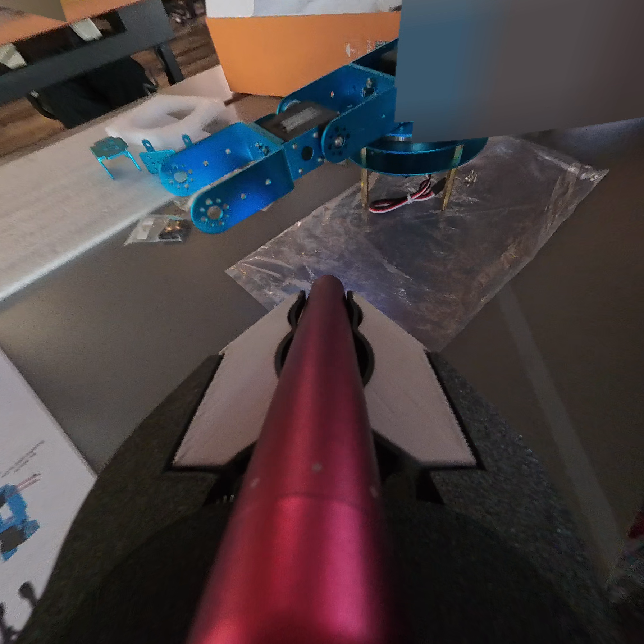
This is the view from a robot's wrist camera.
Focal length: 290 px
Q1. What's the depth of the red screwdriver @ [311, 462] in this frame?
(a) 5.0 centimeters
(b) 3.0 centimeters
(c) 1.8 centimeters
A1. (a) 5.0 centimeters

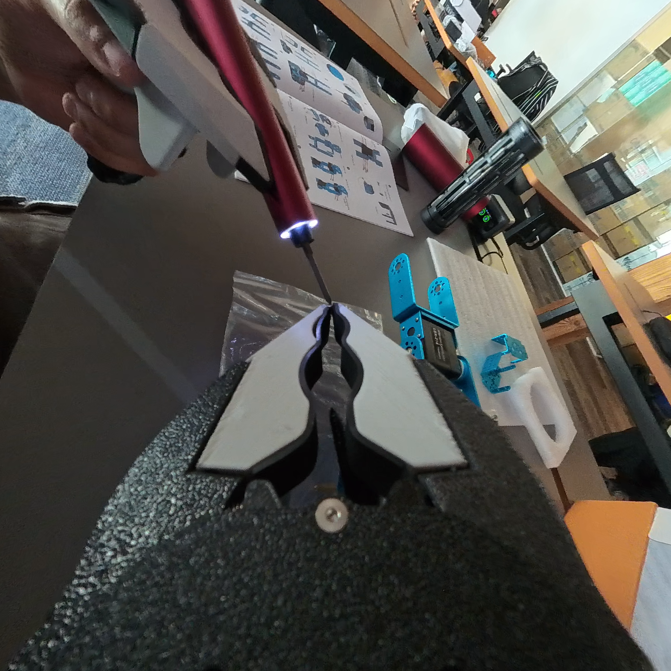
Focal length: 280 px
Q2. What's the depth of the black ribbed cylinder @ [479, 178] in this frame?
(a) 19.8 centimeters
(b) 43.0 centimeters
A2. (b) 43.0 centimeters

